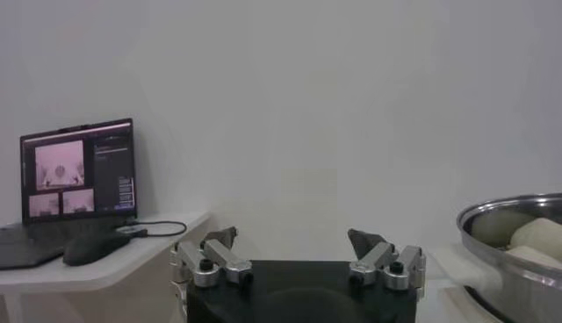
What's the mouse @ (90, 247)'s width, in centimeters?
It's about 4.5 centimeters across.
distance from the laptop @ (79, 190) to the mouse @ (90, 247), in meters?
Close to 0.351 meters.
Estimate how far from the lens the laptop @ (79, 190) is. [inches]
About 29.0 inches from the camera.
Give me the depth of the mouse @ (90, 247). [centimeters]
Approximately 46.5 centimeters.
